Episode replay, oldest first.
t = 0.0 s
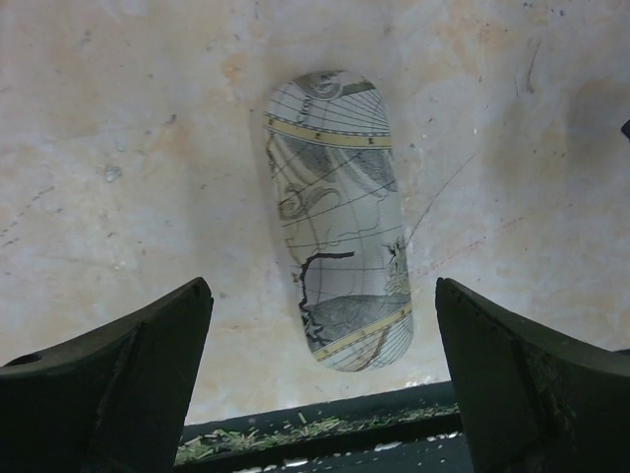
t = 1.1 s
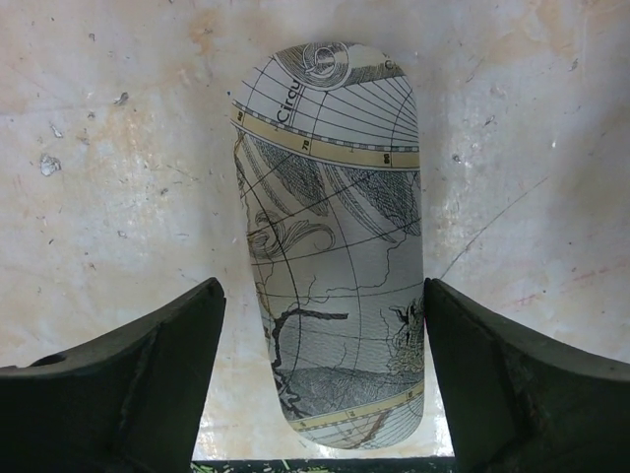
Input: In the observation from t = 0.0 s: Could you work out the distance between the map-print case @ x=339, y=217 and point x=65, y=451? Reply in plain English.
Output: The distance of the map-print case @ x=339, y=217 from point x=65, y=451 is about 13.5 centimeters.
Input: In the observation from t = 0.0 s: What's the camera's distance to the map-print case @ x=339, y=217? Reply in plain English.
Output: From where the picture was taken, the map-print case @ x=339, y=217 is about 18.2 centimeters away.
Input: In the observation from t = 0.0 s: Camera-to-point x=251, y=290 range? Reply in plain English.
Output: Point x=251, y=290 lies at roughly 22.8 centimeters from the camera.
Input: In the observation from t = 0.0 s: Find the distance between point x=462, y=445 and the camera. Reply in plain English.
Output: Along the camera's viewing axis, point x=462, y=445 is 26.9 centimeters out.
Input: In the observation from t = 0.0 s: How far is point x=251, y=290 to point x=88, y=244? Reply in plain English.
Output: The straight-line distance between point x=251, y=290 and point x=88, y=244 is 9.4 centimeters.
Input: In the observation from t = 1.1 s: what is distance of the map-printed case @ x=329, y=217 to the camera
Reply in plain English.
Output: The map-printed case @ x=329, y=217 is at a depth of 11.9 centimeters.
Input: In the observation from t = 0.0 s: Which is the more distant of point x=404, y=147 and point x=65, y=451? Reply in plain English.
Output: Depth comparison of point x=404, y=147 and point x=65, y=451: the farther is point x=404, y=147.
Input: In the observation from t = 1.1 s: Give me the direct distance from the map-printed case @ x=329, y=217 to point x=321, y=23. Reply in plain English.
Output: The straight-line distance between the map-printed case @ x=329, y=217 and point x=321, y=23 is 7.1 centimeters.
